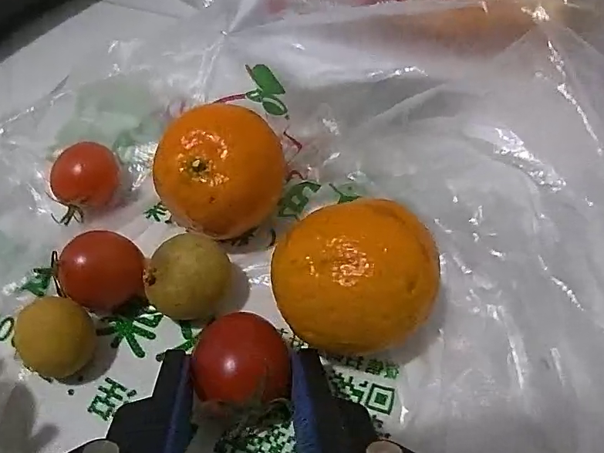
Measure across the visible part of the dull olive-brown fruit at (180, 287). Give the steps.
True span ≈ 2.6 cm
Opposite edges: (158, 310), (221, 247)
Span in pixels = √((221 − 158)² + (310 − 247)²) = 89 px
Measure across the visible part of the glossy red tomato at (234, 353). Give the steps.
True span ≈ 2.5 cm
Opposite edges: (220, 317), (256, 411)
Span in pixels = √((256 − 220)² + (411 − 317)²) = 101 px
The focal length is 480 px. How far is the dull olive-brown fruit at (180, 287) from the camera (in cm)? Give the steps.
Distance from the camera = focal length × true span ÷ span in pixels = 480 × 2.6 ÷ 89 = 14.0 cm
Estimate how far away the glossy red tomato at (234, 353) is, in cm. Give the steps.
Distance from the camera = focal length × true span ÷ span in pixels = 480 × 2.5 ÷ 101 = 11.9 cm
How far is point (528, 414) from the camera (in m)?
0.106
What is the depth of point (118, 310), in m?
0.155
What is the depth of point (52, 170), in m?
0.178
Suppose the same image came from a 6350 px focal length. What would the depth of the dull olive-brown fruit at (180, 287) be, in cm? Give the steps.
Distance from the camera = focal length × true span ÷ span in pixels = 6350 × 2.6 ÷ 89 = 185.5 cm
